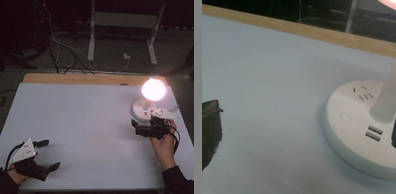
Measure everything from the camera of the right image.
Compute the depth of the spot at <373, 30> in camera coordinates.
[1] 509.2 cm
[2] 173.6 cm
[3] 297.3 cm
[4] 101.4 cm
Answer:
[2]
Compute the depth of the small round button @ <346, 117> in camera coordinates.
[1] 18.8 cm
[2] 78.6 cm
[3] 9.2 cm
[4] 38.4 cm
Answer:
[1]
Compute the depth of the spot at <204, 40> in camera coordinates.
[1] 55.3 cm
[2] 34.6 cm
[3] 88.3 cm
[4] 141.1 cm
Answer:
[2]
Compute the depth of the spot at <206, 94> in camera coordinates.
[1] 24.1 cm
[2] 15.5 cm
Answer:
[1]
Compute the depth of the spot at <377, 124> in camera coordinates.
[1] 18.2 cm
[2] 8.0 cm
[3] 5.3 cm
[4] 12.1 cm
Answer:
[1]
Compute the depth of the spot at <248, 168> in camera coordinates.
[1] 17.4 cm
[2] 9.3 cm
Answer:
[1]
